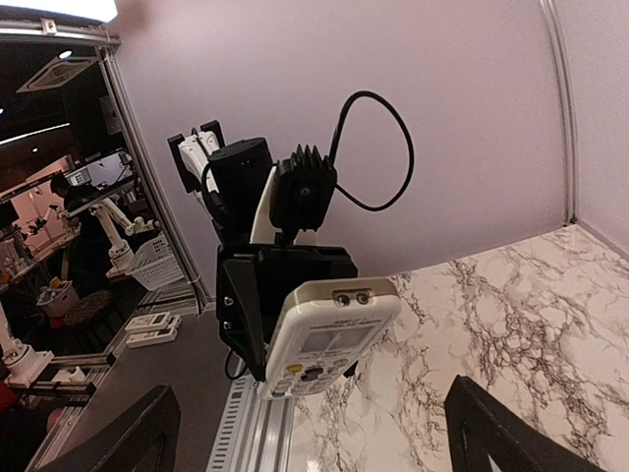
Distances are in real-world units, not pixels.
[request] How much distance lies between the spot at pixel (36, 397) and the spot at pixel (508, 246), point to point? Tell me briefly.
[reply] Around 127.0 cm.
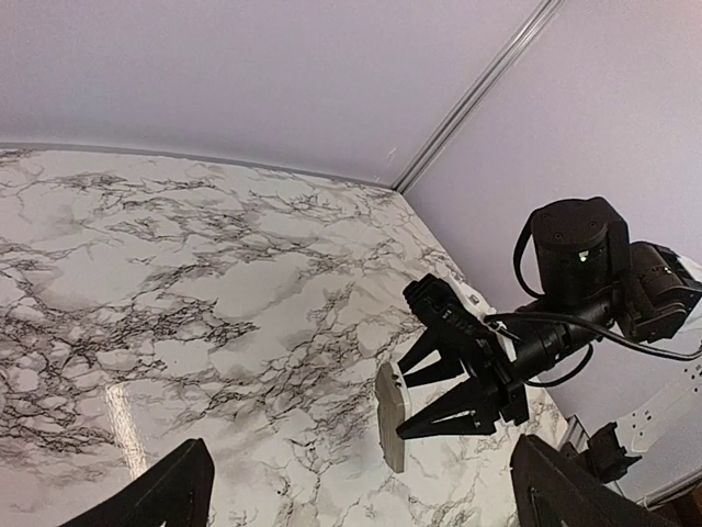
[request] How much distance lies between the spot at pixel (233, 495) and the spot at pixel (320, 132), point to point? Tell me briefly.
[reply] Around 63.7 cm.
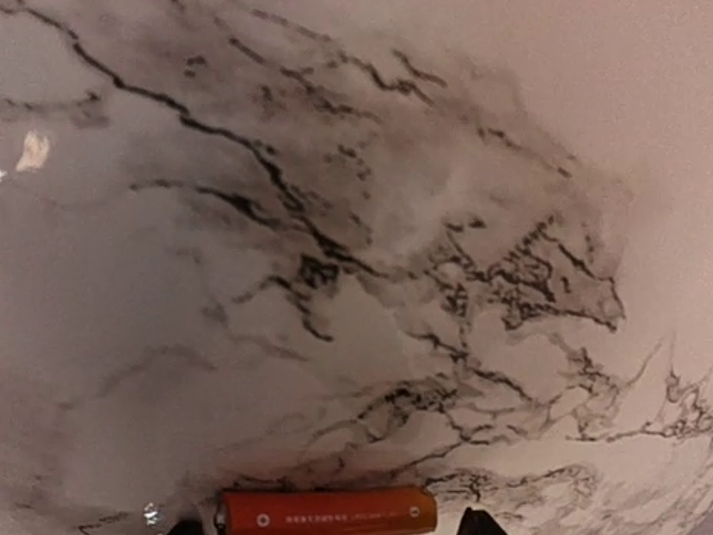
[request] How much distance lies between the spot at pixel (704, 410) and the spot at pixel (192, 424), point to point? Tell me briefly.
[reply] Around 16.5 cm.
